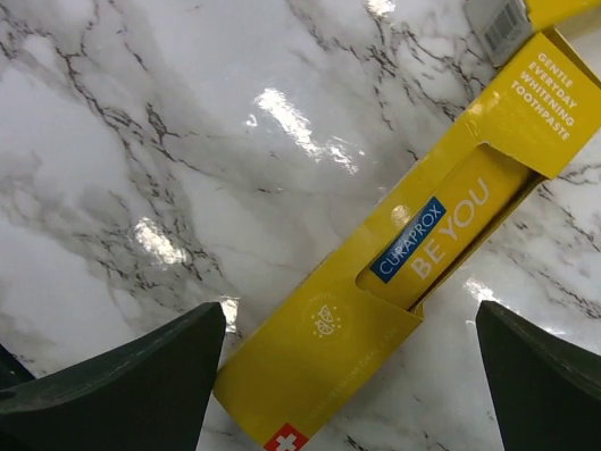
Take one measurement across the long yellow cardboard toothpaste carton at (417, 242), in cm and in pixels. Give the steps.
Actual size ≈ 15.6 cm
Endpoints: (243, 427), (584, 67)
Apparent size = √((584 - 243)² + (427 - 67)²) = 496 px
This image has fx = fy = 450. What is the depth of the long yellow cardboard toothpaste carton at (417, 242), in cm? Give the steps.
Distance = focal length · actual size / apparent size = 450 · 15.6 / 496 = 14.2 cm
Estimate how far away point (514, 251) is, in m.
0.178
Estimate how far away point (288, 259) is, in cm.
17.4
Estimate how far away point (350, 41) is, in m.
0.177
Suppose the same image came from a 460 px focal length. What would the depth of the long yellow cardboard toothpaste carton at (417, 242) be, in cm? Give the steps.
Distance = focal length · actual size / apparent size = 460 · 15.6 / 496 = 14.5 cm
